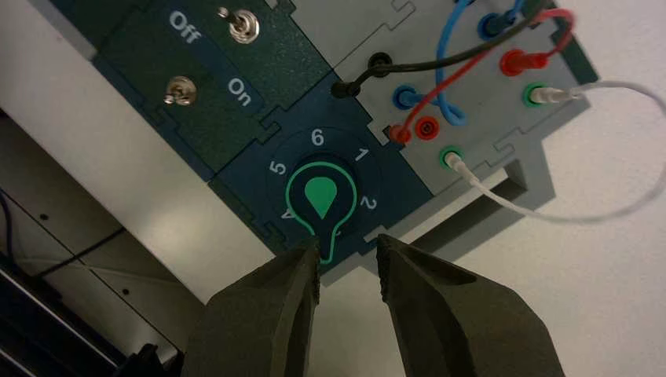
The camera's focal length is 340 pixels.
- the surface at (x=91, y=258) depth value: 17.4 inches
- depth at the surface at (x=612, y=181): 11.1 inches
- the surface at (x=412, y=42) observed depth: 7.1 inches
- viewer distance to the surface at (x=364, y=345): 14.1 inches
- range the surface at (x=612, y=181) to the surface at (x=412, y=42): 9.2 inches
